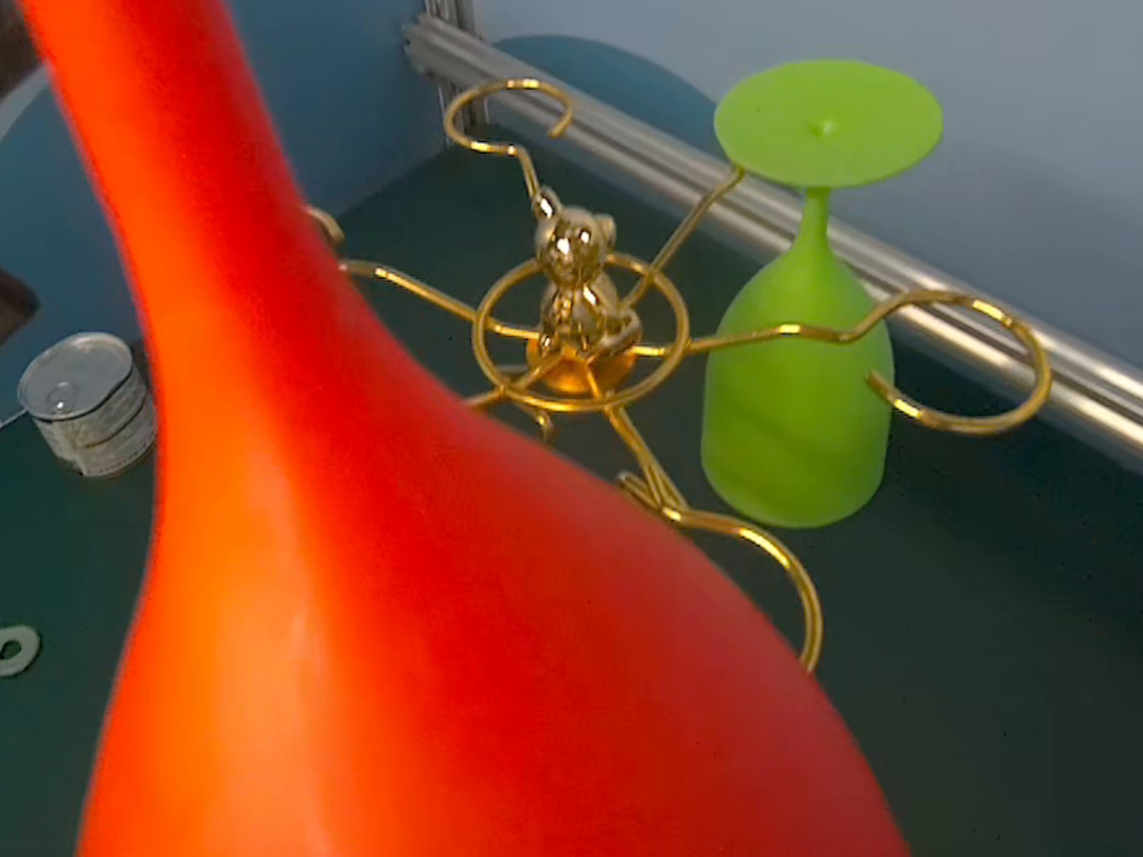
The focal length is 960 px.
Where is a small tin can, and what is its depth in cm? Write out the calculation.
Pixel: (77, 390)
Edges: (53, 346), (134, 461)
Apparent span = sqrt((134 - 53)**2 + (461 - 346)**2) = 141 px
Physical span ~ 9.4 cm
Depth = focal length * physical span / apparent span = 960 * 9.4 / 141 = 64.0 cm
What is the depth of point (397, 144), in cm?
91.0
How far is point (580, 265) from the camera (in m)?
0.274
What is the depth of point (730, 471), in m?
0.425
